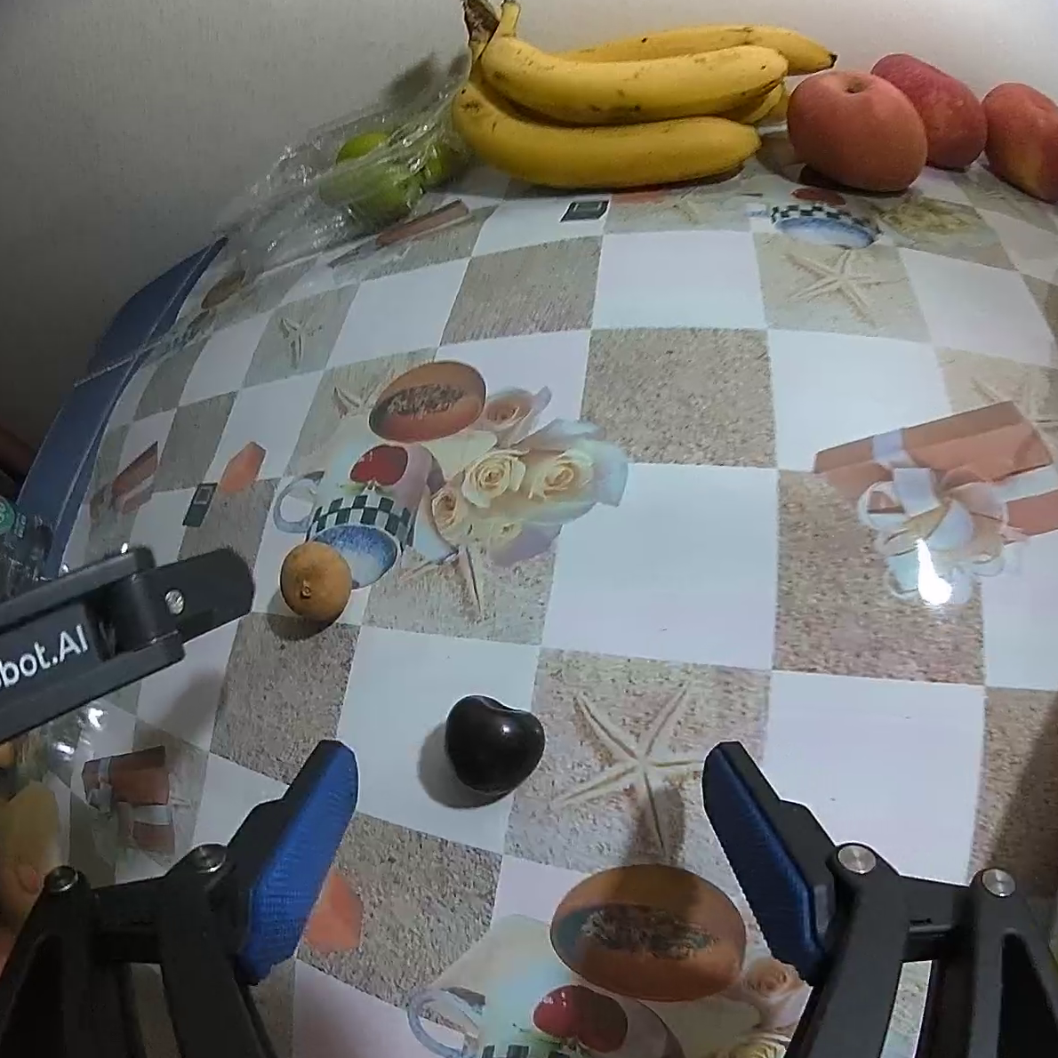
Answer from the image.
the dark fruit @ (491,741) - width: 1.0 inches
